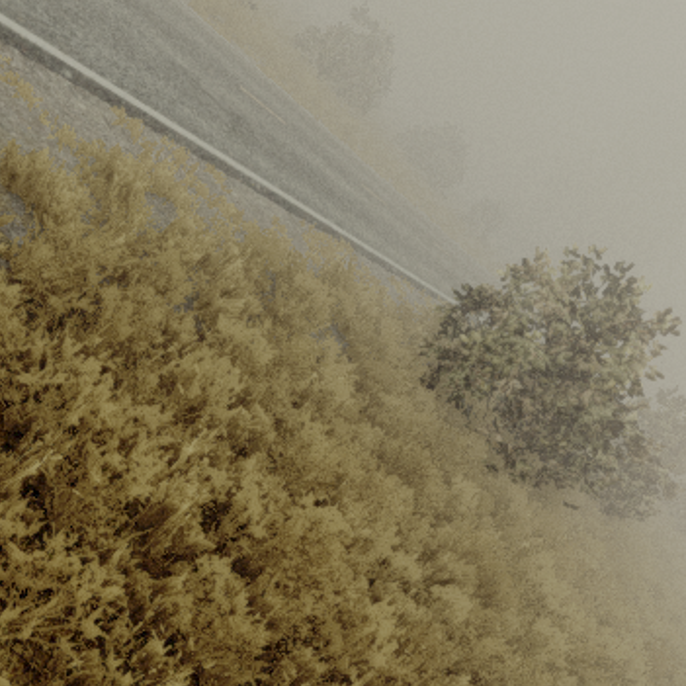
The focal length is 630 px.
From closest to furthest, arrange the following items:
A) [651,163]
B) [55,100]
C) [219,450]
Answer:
1. [219,450]
2. [55,100]
3. [651,163]

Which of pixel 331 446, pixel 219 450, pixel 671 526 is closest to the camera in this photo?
pixel 219 450

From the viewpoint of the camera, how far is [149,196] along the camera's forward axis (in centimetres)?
728

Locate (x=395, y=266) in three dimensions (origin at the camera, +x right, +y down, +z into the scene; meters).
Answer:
(1.14, -1.70, 16.02)

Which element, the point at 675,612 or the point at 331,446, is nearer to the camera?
the point at 331,446

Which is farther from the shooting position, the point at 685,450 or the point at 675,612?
the point at 685,450

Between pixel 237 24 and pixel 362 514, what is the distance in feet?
58.1

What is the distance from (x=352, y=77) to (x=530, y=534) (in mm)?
28750

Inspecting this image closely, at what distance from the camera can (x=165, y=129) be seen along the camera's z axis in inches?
351

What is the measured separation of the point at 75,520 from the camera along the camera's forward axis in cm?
326

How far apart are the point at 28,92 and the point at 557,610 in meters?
8.80

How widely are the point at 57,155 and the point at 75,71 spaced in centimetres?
200

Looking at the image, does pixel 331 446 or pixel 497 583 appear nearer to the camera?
pixel 331 446

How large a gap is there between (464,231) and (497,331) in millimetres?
30348

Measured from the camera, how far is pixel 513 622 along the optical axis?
7.32 meters

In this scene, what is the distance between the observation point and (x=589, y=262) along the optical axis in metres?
11.4

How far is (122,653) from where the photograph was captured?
317cm

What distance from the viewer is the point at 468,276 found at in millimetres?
26400

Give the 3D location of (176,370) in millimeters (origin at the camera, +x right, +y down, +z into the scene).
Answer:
(-1257, 212, 4610)

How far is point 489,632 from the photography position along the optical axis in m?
6.34

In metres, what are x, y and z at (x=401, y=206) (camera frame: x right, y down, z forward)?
(1.84, -4.58, 23.82)

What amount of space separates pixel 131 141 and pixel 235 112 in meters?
4.76

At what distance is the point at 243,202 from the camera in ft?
32.8
